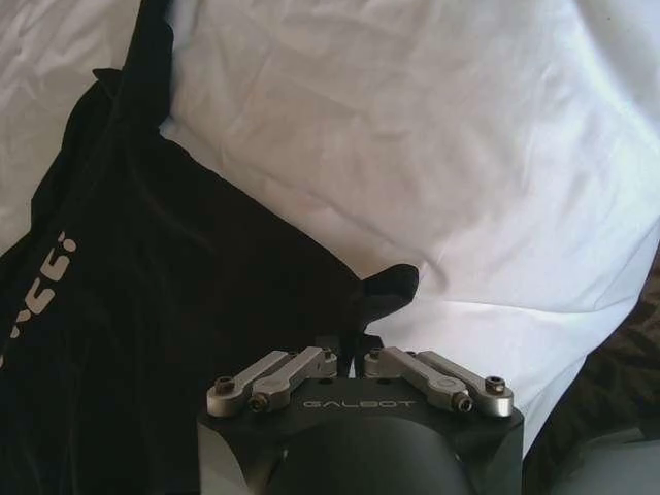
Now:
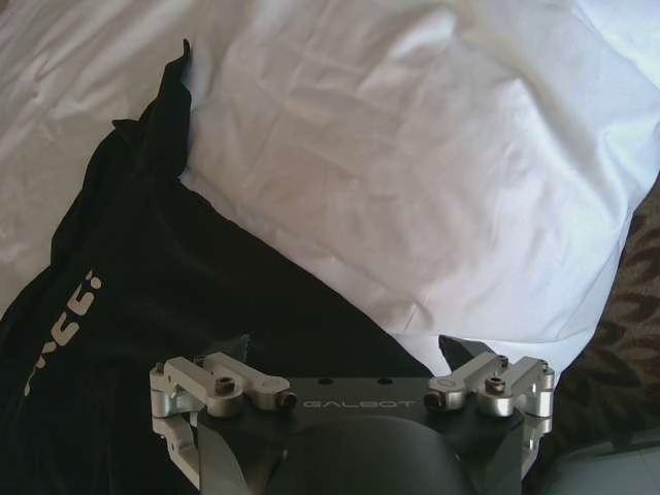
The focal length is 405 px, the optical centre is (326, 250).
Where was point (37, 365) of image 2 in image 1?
[12, 335]
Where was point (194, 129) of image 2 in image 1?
[177, 72]
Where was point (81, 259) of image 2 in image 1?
[59, 221]
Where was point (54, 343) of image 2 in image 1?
[28, 312]
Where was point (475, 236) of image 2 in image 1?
[502, 181]
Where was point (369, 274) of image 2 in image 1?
[372, 228]
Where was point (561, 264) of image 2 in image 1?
[605, 217]
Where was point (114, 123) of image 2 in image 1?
[96, 73]
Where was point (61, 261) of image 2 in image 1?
[40, 225]
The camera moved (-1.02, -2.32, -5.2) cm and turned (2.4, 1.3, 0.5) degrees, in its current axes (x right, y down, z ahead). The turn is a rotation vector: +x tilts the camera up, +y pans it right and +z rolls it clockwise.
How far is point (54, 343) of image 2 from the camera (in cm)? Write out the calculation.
Match in image 1: (28, 312)
Lens distortion: small
Corrected for the turn = (28, 312) rotated by (-2.4, -1.3, -0.5) degrees = (12, 333)
Shift in x = 12 - 54 = -42 px
Pixels from centre = 12 - 326 = -314 px
Depth = (focal length × move right - pixels from centre × move ahead) / shift = (405 × (-1.02) - (-314) × (-5.2)) / (-42) = (-413.1 - 1632.8) / (-42) = -2045.9 / (-42) = 48.7 cm
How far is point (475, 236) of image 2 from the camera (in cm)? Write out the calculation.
Match in image 1: (502, 181)
Lens distortion: small
Corrected for the turn = (502, 181) rotated by (-2.4, -1.3, -0.5) degrees = (490, 197)
Shift in y = 197 - 236 = -39 px
Pixels from centre = 197 - 250 = -53 px
Depth = (focal length × move down - pixels from centre × move ahead) / shift = (405 × (-2.32) - (-53) × (-5.2)) / (-39) = (-939.6 - 275.6) / (-39) = -1215.2 / (-39) = 31.2 cm
